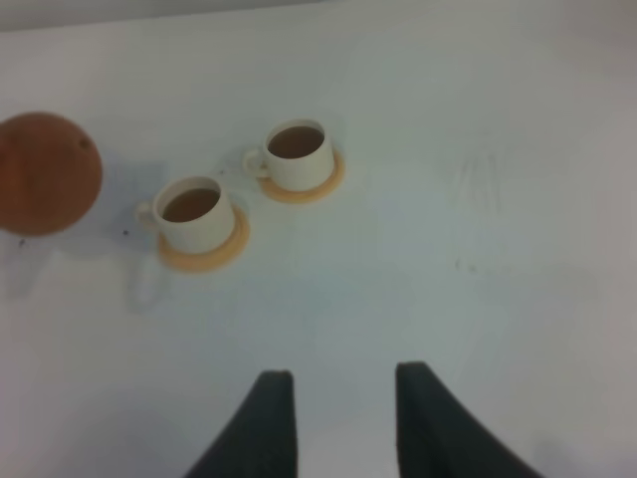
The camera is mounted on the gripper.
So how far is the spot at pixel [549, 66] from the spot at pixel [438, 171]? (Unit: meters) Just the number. 0.170
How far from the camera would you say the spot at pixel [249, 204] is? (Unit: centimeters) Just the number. 49.4
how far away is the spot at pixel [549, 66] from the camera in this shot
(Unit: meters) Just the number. 0.557
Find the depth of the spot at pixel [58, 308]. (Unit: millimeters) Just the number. 449
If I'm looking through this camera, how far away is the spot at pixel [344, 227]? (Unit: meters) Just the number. 0.463
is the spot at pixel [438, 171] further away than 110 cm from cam No
